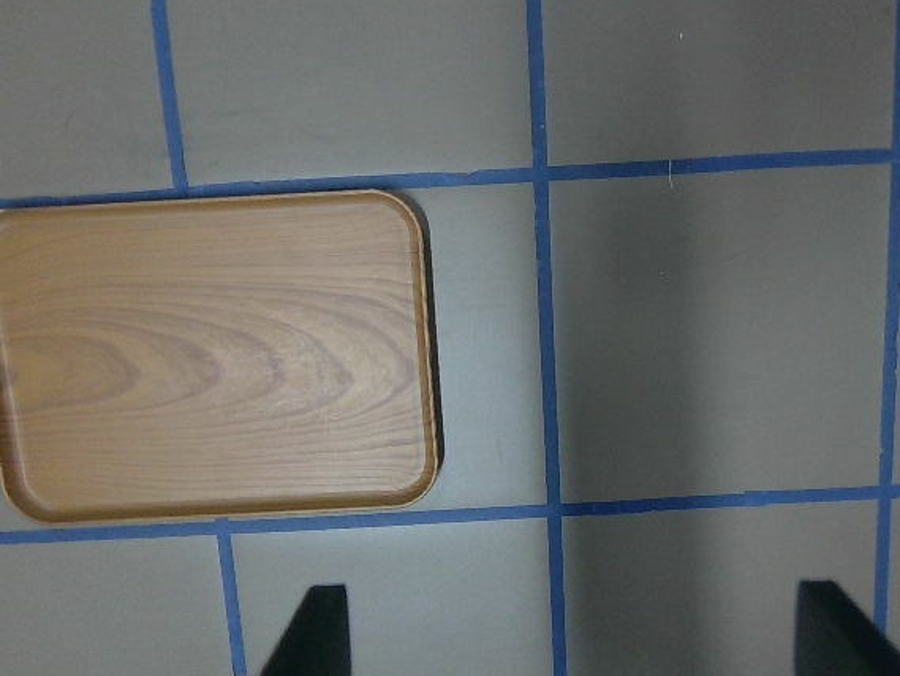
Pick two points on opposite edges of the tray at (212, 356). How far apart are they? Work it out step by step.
Physical size ≈ 22.4 cm
Opposite edges: (207, 201), (222, 514)
Size in pixels = √((222 − 207)² + (514 − 201)²) = 313 px
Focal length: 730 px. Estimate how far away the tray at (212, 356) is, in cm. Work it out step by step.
Distance from the camera = focal length × physical size / size in pixels = 730 × 22.4 / 313 = 52.2 cm
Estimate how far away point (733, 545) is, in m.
0.540
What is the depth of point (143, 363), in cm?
51.3
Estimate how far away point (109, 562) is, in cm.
53.9
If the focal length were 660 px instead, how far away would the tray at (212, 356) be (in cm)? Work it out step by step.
Distance from the camera = focal length × physical size / size in pixels = 660 × 22.4 / 313 = 47.2 cm
